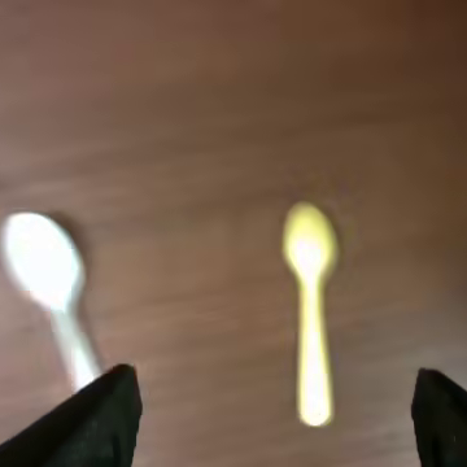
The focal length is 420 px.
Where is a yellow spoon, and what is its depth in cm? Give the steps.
Pixel: (311, 252)
Edge pixels: (311, 204), (311, 424)
Size in pixels = 424 - 204 = 220 px
Real size ≈ 16.0 cm
Distance = focal length * real size / size in pixels = 420 * 16.0 / 220 = 30.5 cm
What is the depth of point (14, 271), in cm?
28.8
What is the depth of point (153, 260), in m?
0.297
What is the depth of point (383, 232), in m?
0.312
